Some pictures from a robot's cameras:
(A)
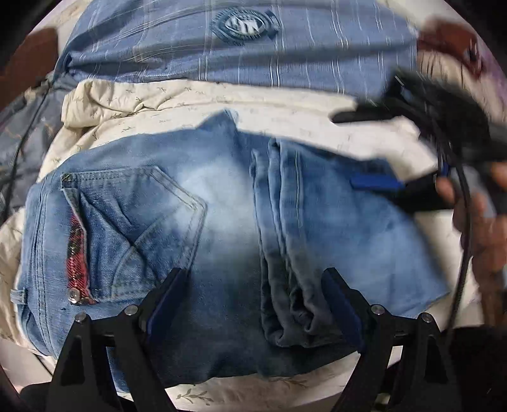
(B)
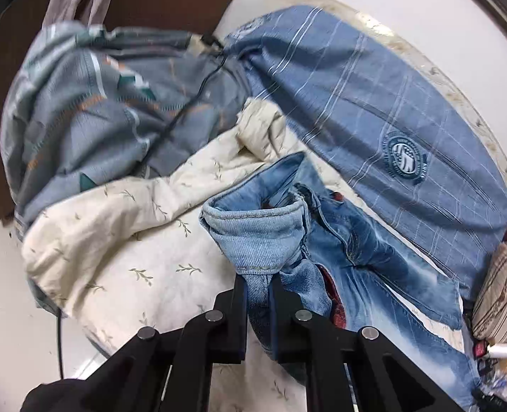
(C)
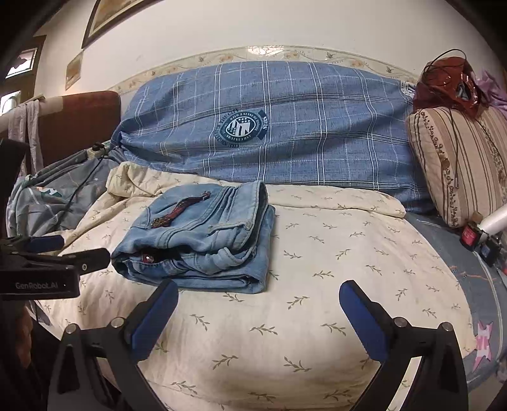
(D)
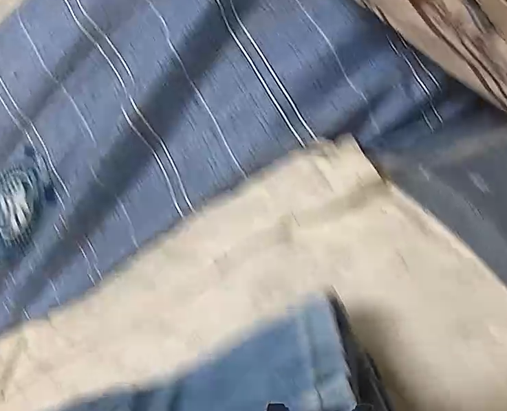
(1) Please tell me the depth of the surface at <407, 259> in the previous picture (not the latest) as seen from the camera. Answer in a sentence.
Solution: I'd estimate 9.3 in.
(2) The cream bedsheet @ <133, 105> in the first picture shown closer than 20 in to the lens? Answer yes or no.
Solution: Yes
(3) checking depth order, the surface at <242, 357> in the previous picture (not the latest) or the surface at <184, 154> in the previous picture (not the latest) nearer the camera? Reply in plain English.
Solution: The surface at <242, 357> in the previous picture (not the latest), it seems.
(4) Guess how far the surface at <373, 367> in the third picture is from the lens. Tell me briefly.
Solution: 4.7 in, roughly.
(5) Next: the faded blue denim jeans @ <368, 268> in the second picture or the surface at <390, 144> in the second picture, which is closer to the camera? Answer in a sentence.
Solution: The faded blue denim jeans @ <368, 268> in the second picture is closer to the camera.
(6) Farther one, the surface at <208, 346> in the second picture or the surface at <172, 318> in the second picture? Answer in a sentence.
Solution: The surface at <172, 318> in the second picture sits farther back.
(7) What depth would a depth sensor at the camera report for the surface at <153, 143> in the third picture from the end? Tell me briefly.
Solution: 9.5 in from the camera.
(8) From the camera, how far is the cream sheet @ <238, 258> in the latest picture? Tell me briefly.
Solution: Approximately 15.3 in.
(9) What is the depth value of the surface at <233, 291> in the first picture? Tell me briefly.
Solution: 4.7 in.
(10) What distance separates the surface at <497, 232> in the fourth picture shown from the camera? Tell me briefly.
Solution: Around 10.0 in.
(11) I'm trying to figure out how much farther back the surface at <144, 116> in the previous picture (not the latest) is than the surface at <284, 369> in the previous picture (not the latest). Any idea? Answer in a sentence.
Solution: It's 15.8 in farther away.
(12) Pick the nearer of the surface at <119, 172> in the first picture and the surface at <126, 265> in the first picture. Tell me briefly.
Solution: the surface at <126, 265> in the first picture
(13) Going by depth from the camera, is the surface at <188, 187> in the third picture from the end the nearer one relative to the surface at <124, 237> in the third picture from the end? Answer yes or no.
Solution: No
